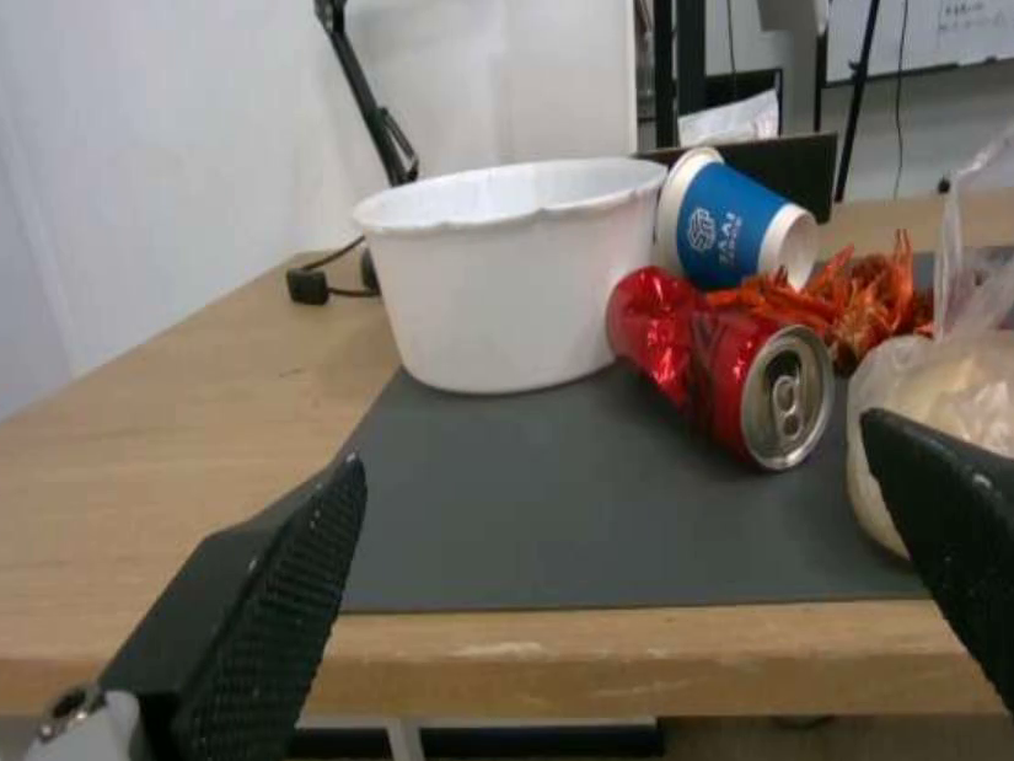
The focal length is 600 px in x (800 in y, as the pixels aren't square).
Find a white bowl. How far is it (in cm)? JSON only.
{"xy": [499, 262], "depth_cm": 34.6}
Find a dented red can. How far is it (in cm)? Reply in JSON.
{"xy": [750, 376], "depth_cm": 26.8}
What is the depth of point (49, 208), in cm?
89.2
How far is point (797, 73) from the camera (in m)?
2.540
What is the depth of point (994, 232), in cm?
61.0
